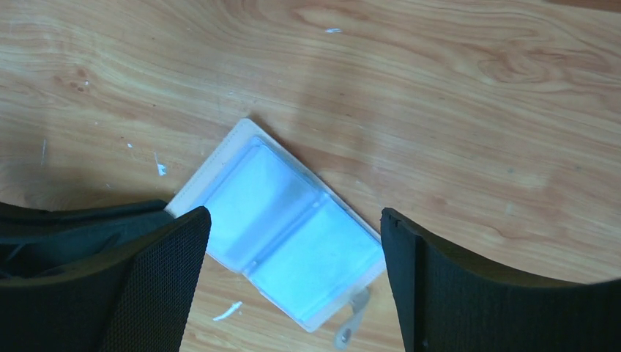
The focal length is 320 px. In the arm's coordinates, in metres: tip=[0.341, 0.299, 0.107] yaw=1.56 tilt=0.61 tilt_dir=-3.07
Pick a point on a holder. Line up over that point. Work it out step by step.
Holder: pixel (293, 215)
Where the gripper would land: (307, 170)
Error right in the image ~ -0.011 m
Error up in the image ~ -0.036 m
Image right, in the arm's axes = (cos(yaw), sin(yaw)) = (cos(1.56), sin(1.56)) = (0.011, 1.000)
Image up, in the arm's axes = (-sin(yaw), cos(yaw)) = (-1.000, 0.011)
Move = error right * image right + error up * image up = -0.011 * (0.011, 1.000) + (-0.036) * (-1.000, 0.011) = (0.036, -0.011) m
Target = tip + move = (0.341, 0.299) + (0.036, -0.011) = (0.377, 0.288) m
Length of the move = sqrt(0.036**2 + (-0.011)**2) = 0.038 m
Lined up before the move (within 0.02 m)? 0.038 >= 0.02, so no
